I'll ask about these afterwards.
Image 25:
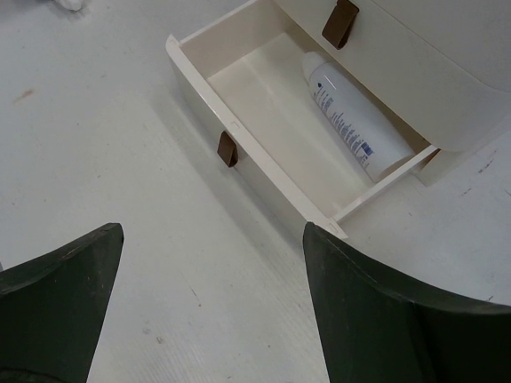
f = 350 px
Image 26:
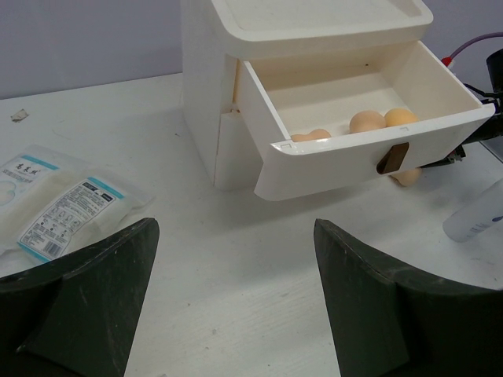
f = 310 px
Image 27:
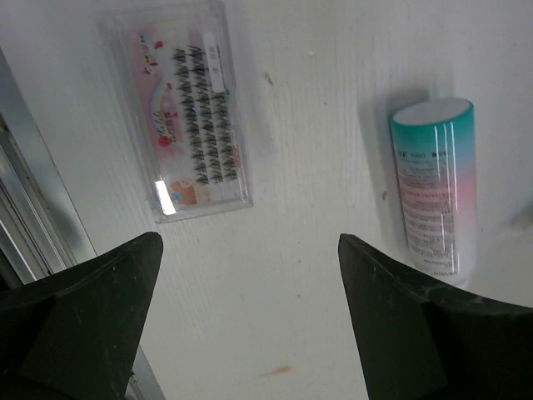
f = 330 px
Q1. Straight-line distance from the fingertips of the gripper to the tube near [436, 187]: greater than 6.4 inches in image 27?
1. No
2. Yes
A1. 1

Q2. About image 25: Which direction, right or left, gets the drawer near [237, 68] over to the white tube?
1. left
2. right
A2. 2

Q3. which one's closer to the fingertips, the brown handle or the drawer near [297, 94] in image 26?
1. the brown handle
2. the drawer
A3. 1

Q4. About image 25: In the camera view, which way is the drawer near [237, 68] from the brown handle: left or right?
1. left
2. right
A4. 1

